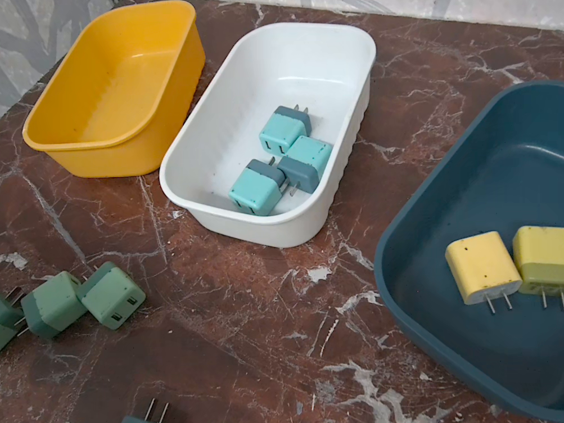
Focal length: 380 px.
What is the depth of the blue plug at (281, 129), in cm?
40.0
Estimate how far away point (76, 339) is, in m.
0.356
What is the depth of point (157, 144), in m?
0.419
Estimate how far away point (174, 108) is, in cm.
43.9
